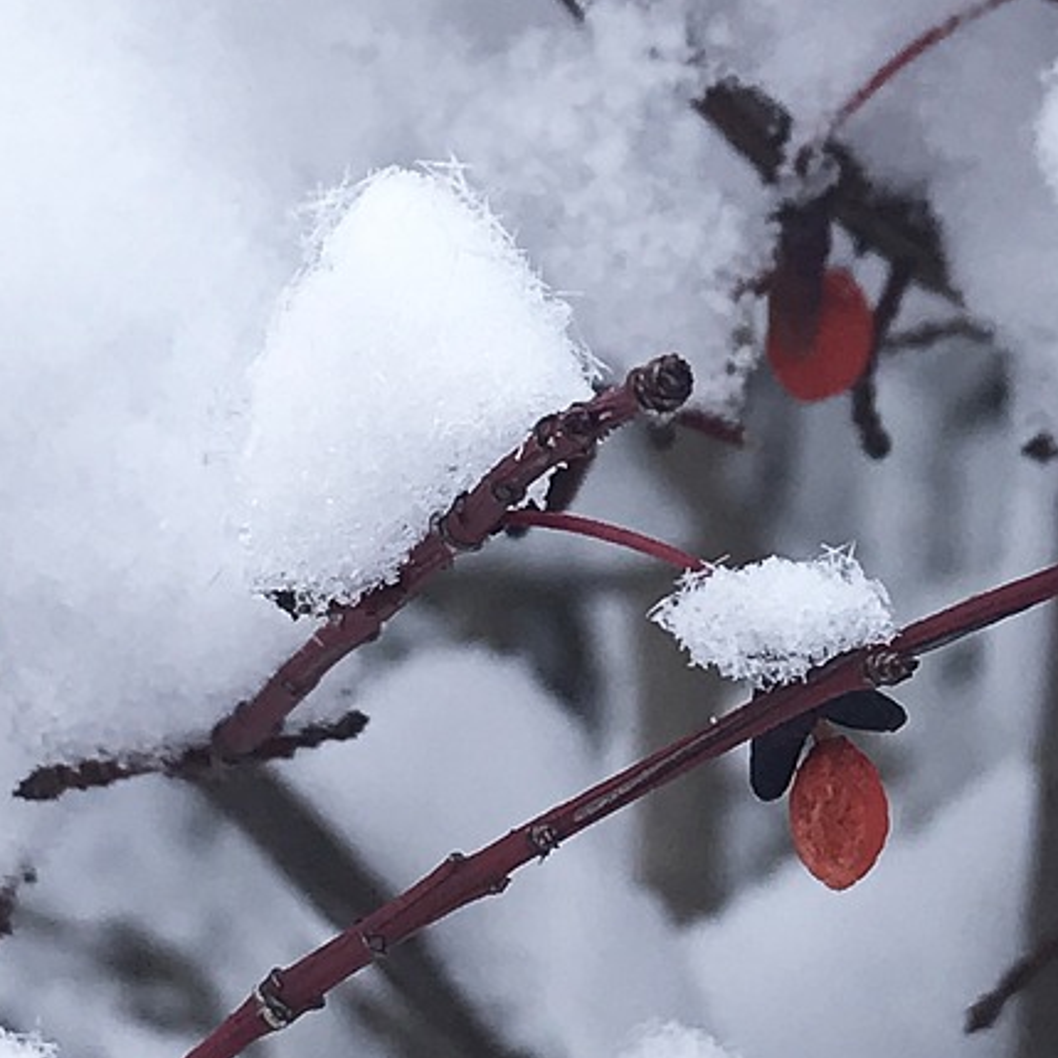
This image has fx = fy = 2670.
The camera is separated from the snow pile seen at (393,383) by 110 millimeters.
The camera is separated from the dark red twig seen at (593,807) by 111 millimeters.
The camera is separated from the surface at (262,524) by 112 millimeters.
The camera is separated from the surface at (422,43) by 138 millimeters.
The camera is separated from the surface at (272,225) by 134 millimeters.
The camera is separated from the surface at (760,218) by 140 millimeters.
